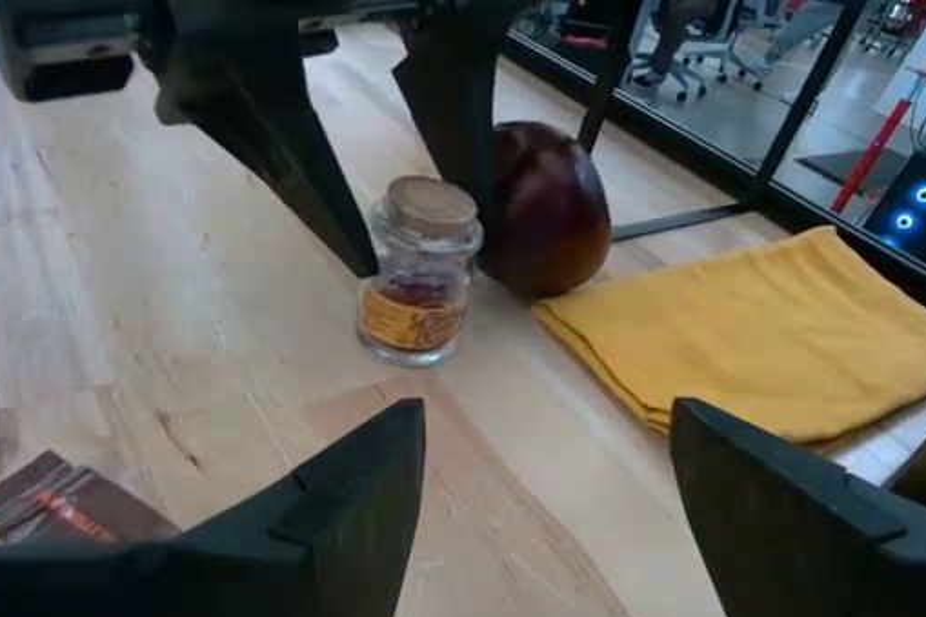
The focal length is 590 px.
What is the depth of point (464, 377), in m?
0.220
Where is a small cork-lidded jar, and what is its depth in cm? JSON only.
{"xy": [422, 224], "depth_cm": 19.6}
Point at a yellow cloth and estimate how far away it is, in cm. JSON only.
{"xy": [770, 330], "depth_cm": 28.8}
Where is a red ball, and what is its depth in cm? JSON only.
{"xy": [548, 226], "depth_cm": 23.2}
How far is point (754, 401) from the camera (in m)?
0.239
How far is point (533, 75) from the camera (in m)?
0.554
